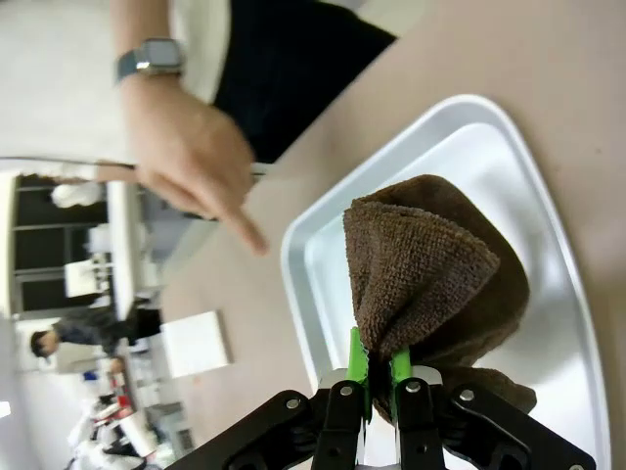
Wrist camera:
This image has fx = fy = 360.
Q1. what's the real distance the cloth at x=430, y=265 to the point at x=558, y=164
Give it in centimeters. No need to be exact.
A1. Around 16 centimeters.

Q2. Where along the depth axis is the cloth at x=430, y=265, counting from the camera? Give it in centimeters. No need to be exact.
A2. Approximately 11 centimeters.

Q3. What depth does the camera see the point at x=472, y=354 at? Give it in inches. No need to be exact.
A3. 5 inches.

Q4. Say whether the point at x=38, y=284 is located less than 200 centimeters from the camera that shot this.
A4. No

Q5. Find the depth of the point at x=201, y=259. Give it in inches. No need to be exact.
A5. It's roughly 28 inches from the lens.

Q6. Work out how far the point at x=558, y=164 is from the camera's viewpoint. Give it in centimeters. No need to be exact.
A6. It's 19 centimeters away.

